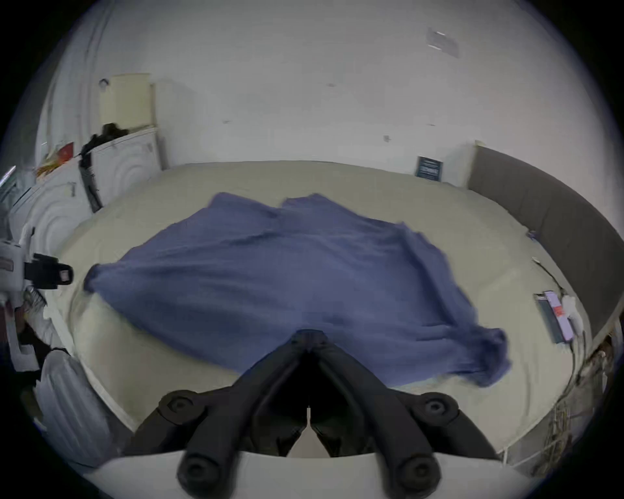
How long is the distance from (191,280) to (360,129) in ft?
3.507

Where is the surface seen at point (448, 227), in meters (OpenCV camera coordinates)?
(0.350, -0.058, 0.390)

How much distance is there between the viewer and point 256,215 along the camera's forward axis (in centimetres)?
36.2

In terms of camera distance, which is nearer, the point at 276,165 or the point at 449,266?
the point at 449,266

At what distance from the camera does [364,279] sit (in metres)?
0.247

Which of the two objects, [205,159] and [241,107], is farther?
[205,159]

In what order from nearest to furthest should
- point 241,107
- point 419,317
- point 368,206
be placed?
point 419,317 < point 368,206 < point 241,107

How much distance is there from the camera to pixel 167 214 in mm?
398

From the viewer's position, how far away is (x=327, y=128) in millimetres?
895

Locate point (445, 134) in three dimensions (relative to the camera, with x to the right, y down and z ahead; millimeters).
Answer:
(800, -699, 775)

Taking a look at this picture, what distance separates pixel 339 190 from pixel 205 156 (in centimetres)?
108.5

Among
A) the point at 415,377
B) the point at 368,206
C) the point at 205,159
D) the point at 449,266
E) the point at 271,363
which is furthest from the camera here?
the point at 205,159

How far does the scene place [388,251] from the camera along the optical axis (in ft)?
0.950

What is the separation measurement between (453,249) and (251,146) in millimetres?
1152

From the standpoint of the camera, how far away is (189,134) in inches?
37.42

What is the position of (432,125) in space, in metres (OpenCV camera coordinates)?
(0.703, -0.727, 0.770)

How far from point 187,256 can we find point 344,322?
0.257 m

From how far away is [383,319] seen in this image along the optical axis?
201 mm

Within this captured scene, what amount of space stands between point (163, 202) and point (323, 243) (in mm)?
547

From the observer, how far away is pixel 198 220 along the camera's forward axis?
0.348 m

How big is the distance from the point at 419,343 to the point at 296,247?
0.714ft

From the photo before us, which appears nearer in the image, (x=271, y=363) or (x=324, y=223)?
(x=271, y=363)

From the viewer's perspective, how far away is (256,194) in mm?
486
